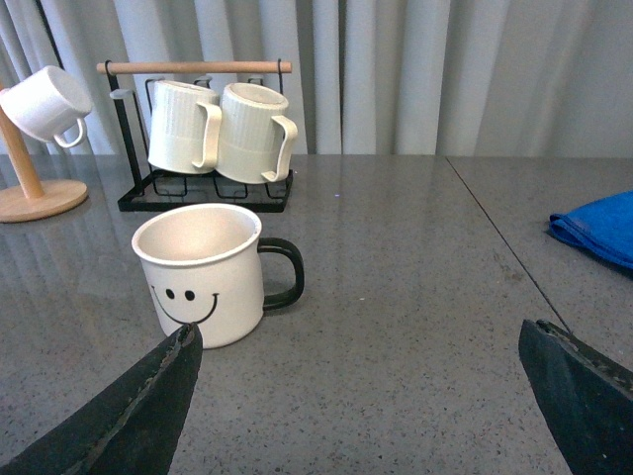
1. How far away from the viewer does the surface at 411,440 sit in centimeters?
23.9 centimetres
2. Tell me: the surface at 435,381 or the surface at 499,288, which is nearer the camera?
the surface at 435,381
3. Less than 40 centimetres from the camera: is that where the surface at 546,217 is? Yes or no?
no
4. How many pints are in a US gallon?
There are 8 US pints in a US gallon.
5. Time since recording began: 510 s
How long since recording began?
510 s
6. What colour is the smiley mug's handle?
The smiley mug's handle is black.
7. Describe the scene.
A white mug with a smiley face stands on a grey speckled surface, with more pale mugs on stands behind it. A blue cloth lies at the right edge and a pale curtain hangs at the back. Two dark gripper fingers reach in from the bottom.
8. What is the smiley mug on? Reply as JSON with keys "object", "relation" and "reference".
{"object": "smiley mug", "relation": "on", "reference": "grey speckled surface"}
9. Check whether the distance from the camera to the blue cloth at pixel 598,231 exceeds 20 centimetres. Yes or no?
yes
